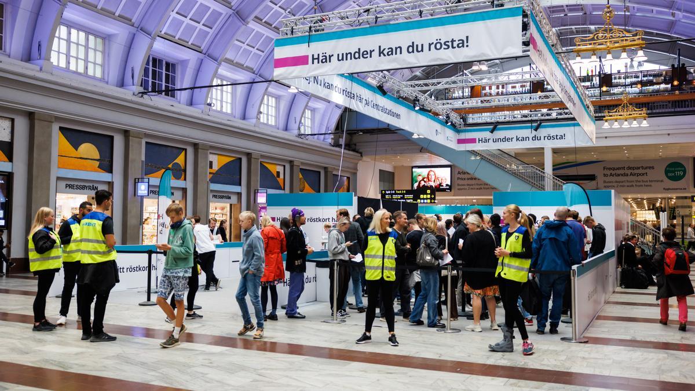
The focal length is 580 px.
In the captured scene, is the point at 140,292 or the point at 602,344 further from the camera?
the point at 140,292

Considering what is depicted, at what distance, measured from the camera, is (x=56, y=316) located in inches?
327

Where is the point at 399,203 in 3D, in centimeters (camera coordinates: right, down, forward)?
(175, 25, 1962)

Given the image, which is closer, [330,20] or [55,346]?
[55,346]

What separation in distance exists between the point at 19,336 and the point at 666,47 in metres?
30.8

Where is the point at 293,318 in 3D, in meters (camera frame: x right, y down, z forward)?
(-0.79, 1.80, 8.52)

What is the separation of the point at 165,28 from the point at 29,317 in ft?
44.3

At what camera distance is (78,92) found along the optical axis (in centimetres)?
1631

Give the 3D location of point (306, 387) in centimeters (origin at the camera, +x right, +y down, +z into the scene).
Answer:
(-34, 159, 482)

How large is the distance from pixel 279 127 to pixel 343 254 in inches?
743

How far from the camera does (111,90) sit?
17719 mm

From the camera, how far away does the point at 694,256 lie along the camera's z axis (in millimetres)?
8680

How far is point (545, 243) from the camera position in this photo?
740 cm

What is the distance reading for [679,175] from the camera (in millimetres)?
31562

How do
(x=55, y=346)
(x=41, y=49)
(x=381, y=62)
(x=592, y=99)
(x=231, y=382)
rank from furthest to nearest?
1. (x=592, y=99)
2. (x=41, y=49)
3. (x=381, y=62)
4. (x=55, y=346)
5. (x=231, y=382)

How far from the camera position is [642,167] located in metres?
32.4

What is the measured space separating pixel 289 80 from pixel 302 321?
142 inches

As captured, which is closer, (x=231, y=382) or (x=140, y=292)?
(x=231, y=382)

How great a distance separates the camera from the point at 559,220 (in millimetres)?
7262

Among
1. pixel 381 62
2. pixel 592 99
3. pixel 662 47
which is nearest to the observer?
pixel 381 62

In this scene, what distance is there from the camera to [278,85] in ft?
83.4

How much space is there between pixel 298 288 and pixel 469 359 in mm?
3241

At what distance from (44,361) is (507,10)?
6.33 metres
